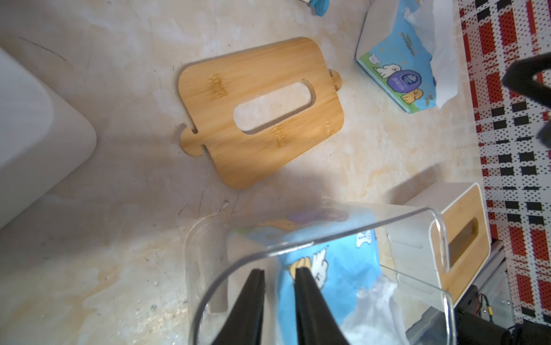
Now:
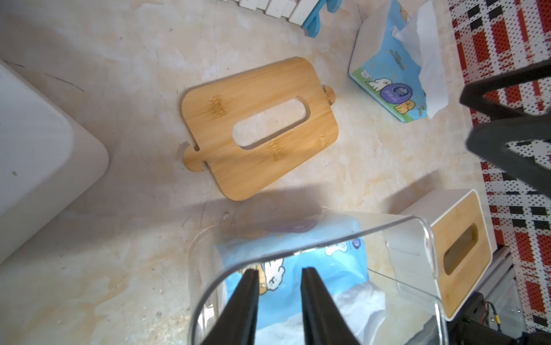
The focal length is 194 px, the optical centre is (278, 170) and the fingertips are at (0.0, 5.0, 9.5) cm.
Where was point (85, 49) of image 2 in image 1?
[68, 12]
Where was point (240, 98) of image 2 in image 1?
[242, 78]
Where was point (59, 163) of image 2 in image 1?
[37, 138]
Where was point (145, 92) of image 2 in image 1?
[137, 66]
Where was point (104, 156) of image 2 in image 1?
[91, 135]
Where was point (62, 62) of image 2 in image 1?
[41, 26]
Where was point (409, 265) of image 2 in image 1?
[411, 258]
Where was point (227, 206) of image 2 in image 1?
[227, 194]
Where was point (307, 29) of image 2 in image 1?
[314, 7]
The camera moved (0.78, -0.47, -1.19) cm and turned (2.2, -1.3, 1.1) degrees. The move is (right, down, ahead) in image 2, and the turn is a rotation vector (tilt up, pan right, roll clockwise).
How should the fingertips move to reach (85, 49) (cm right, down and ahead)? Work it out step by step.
Match in image 1: (68, 12)
Lens distortion: small
Without the rotation = (68, 12) rotated by (-2.2, 1.3, -1.1) degrees = (80, 31)
Shift in y = 31 - 49 = -18 px
Pixels from centre = 31 - 170 = -139 px
Depth = (focal length * move down - pixels from centre * move ahead) / shift = (194 * (-0.47) - (-139) * (-1.19)) / (-18) = (-91.18 - 165.41) / (-18) = -256.59 / (-18) = 14.3 cm
Right of the camera: about -14.3 cm
Down from the camera: about -8.4 cm
From the fingertips = (right, down, depth) - fingertips = (-14.3, -8.4, 14.3) - (0.0, 5.0, 9.5) = (-14.3, -13.4, 4.8) cm
Between the fingers? no
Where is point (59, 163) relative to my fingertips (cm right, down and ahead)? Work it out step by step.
Match in image 1: (37, 138)
Lens distortion: small, but non-square pixels can throw off triangulation
Depth: about 9.5 cm
Right of the camera = (x - centre x) * depth / focal length = (59 - 278) * 9.5 / 194 = -10.7 cm
Down from the camera = (y - centre y) * depth / focal length = (163 - 170) * 9.5 / 194 = -0.3 cm
From the fingertips = (right, down, depth) - fingertips = (-10.7, -0.3, 9.5) - (0.0, 5.0, 9.5) = (-10.7, -5.3, 0.0) cm
Between the fingers? no
